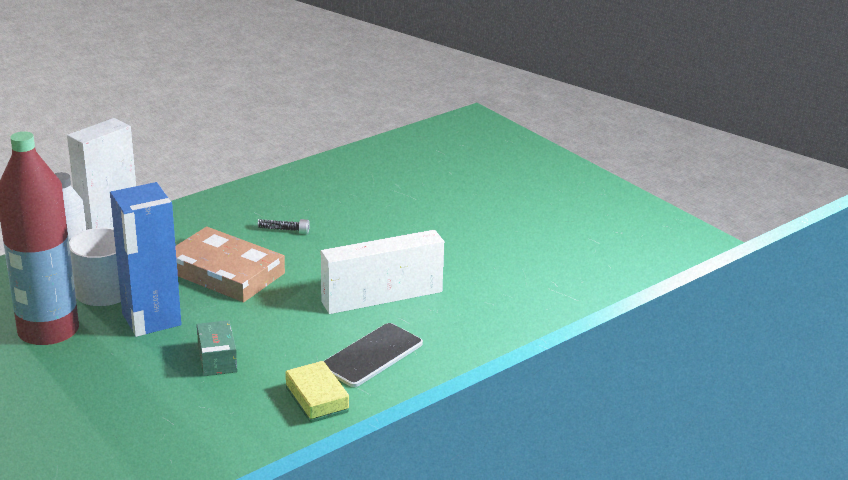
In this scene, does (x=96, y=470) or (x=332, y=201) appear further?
(x=332, y=201)

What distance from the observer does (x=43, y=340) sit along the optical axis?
1.92 meters

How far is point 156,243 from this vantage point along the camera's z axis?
1.89 meters

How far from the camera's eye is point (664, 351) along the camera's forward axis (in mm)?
1598

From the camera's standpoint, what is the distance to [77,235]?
2022mm

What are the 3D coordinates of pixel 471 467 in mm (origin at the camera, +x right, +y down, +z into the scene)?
(51, 245, 1444)

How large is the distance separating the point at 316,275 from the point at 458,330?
0.26 meters

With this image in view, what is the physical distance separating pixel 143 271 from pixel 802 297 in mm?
906

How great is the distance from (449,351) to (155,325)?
1.410 ft

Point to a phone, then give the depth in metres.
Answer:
[372,354], 1.910 metres

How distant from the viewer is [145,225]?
186.5 centimetres

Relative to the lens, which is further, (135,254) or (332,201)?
(332,201)

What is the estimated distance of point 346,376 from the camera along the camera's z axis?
6.111 ft

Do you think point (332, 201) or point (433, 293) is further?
point (332, 201)

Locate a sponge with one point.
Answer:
(317,391)

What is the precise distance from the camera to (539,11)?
4.36m

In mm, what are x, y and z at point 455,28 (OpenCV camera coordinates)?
(108, -726, 4598)

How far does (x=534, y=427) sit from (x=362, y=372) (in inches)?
17.18

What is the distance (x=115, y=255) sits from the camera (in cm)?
198.1
